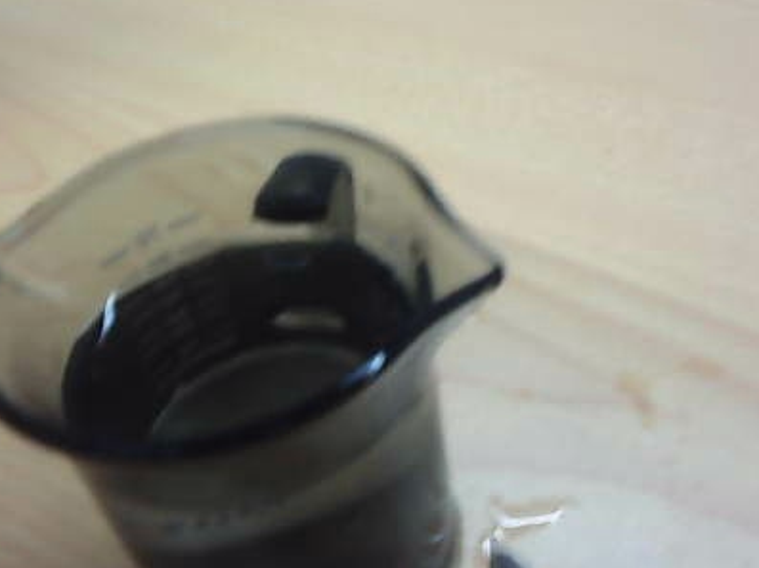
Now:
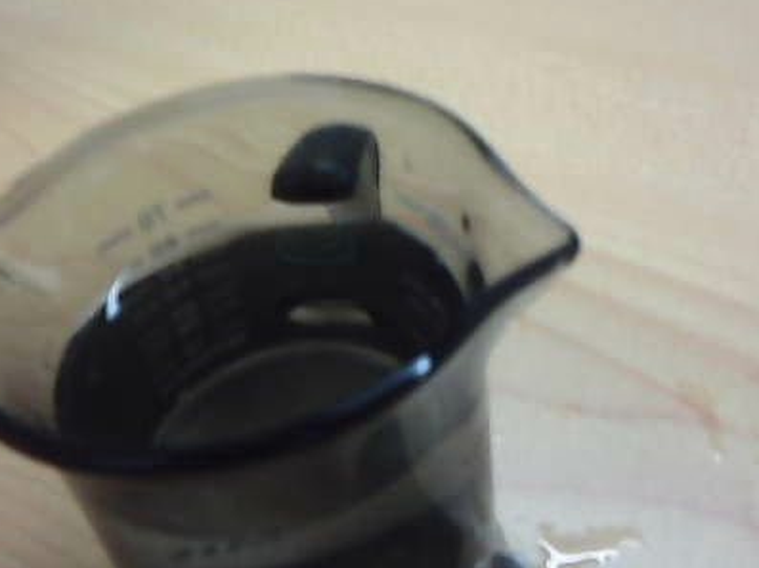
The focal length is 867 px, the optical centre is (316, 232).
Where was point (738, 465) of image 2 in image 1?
[666, 444]
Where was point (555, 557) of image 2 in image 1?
[502, 523]
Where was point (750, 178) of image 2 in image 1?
[693, 186]
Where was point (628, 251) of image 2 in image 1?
[580, 253]
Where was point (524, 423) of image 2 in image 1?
[481, 408]
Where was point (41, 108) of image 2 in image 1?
[43, 118]
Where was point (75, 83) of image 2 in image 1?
[75, 94]
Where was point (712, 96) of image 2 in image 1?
[664, 109]
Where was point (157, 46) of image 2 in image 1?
[152, 59]
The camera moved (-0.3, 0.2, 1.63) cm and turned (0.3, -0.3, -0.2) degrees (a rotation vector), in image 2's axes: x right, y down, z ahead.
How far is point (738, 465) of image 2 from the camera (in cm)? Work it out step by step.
Same point in image 1: (666, 444)
Lens distortion: small
With the camera's turn undone = (666, 444) rotated by (-0.3, 0.3, 0.2) degrees = (671, 451)
Parallax in x = 671 - 738 = -67 px
Pixels from centre = 671 - 316 = 355 px
Depth = (focal length * move right - pixels from centre * move ahead) / parallax = (867 * (-0.3) - 355 * 1.63) / (-67) = (-260.1 - 578.65) / (-67) = -838.75 / (-67) = 12.5 cm
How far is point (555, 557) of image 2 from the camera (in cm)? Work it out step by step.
Same point in image 1: (502, 523)
Lens distortion: small
With the camera's turn undone = (502, 523) rotated by (-0.3, 0.3, 0.2) degrees = (506, 529)
Parallax in x = 506 - 555 = -49 px
Pixels from centre = 506 - 316 = 190 px
Depth = (focal length * move right - pixels from centre * move ahead) / parallax = (867 * (-0.3) - 190 * 1.63) / (-49) = (-260.1 - 309.7) / (-49) = -569.8 / (-49) = 11.6 cm
